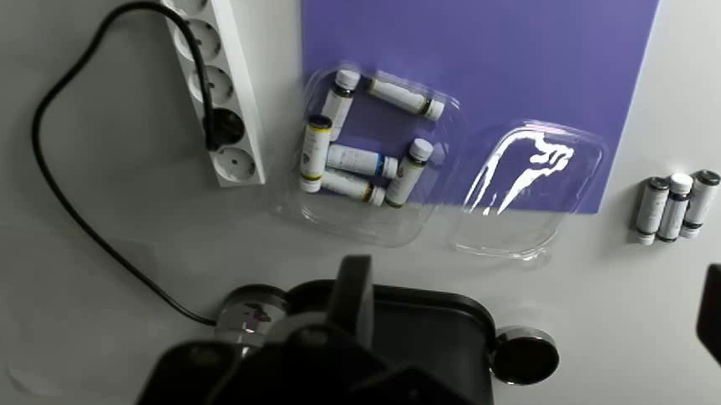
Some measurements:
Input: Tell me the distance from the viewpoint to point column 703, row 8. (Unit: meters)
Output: ~0.538 meters
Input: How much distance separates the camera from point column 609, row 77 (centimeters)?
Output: ~58.1 centimeters
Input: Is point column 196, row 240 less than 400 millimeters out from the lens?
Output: no
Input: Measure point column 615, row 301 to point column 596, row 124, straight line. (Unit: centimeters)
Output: ~25.5 centimeters
